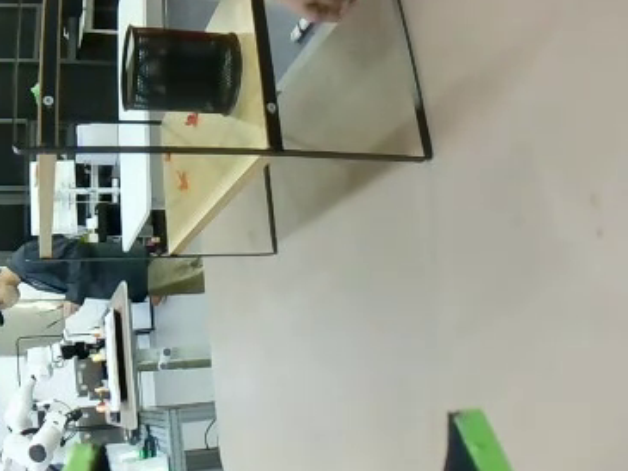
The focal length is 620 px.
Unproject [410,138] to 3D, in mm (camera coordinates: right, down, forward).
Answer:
(94, -94, 591)

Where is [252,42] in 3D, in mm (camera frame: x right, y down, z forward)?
(-52, -168, 515)

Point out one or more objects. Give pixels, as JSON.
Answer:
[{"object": "shelf", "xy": [215, 167]}]

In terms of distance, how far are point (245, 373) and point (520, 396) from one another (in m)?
0.665

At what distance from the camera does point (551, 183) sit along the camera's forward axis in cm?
42.6

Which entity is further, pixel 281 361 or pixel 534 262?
pixel 281 361

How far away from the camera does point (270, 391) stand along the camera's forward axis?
93.6 centimetres

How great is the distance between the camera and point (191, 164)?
717 millimetres

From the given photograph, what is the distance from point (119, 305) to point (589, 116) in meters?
2.223

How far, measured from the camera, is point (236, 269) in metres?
1.072

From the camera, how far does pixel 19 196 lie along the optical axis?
4926 mm

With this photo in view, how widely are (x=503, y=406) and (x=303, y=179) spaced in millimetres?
438

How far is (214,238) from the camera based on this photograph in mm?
1198

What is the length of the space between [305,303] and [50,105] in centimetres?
47.5

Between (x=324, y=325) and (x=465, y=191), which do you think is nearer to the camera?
(x=465, y=191)

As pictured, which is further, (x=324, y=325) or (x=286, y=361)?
(x=286, y=361)

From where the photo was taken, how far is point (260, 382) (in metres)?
0.977

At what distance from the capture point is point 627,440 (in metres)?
0.357
